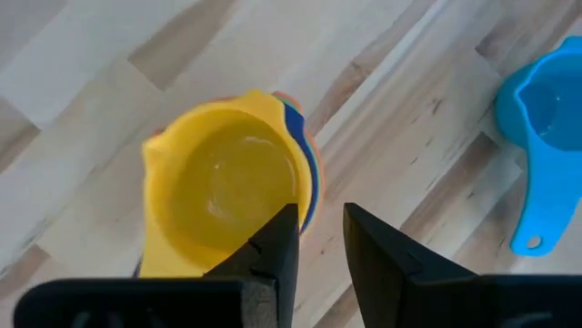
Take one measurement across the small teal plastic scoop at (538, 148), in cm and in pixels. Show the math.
Real size ≈ 12.7 cm
Endpoints: (538, 60), (538, 255)
Size in the image = 255 − 60 = 195 px
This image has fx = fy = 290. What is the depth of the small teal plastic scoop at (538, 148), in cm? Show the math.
Distance from the camera = focal length × real size ÷ size in the image = 290 × 12.7 ÷ 195 = 18.9 cm
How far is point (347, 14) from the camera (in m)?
0.20
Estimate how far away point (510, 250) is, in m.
0.22
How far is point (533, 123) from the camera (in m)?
0.21
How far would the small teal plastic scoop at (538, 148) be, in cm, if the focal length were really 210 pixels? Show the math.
Distance from the camera = focal length × real size ÷ size in the image = 210 × 12.7 ÷ 195 = 13.7 cm
